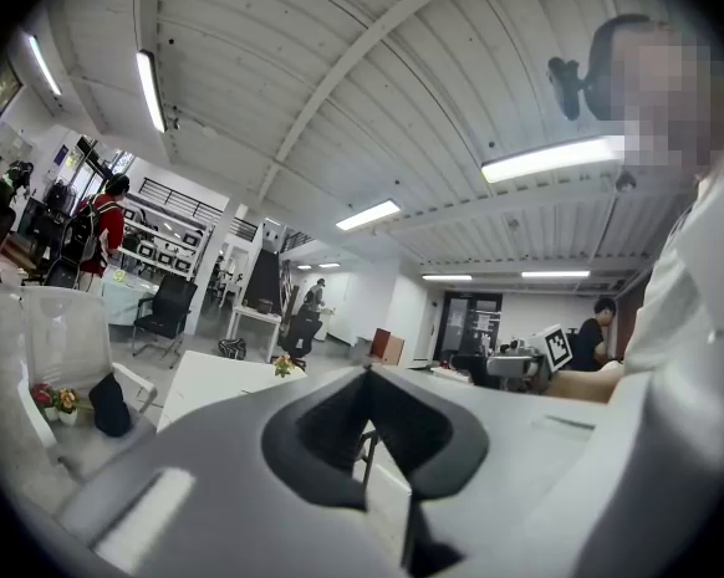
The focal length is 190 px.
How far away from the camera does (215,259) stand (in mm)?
2865

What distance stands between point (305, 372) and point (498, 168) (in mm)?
3657

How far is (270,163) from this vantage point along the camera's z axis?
2207 millimetres

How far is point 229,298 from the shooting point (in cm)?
546.8

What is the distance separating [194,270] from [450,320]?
250.11 inches

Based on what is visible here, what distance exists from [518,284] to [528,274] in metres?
1.36

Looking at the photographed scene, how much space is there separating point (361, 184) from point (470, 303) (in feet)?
14.84

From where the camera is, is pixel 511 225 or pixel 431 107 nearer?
pixel 431 107

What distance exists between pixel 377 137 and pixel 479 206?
4.761 feet

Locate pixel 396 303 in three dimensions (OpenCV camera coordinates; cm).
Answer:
(82.3, 36.4, 446.7)

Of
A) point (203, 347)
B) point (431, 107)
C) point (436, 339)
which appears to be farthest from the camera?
point (436, 339)

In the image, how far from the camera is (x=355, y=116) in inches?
52.86

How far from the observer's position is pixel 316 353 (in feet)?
13.96

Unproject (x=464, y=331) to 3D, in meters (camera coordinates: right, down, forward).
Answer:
(2.920, 1.237, 4.936)

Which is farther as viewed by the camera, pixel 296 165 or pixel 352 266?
pixel 352 266

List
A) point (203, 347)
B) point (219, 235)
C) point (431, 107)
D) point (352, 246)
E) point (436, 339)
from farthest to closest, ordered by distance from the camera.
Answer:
point (436, 339), point (352, 246), point (219, 235), point (203, 347), point (431, 107)

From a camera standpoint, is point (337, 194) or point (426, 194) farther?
point (337, 194)

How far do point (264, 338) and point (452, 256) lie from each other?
4.46 m

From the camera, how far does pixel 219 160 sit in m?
2.22

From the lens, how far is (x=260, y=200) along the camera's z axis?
3.04 metres

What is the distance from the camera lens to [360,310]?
16.478ft

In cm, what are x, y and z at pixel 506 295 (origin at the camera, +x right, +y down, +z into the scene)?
(391.4, 21.7, 434.9)

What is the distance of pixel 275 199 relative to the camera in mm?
3240
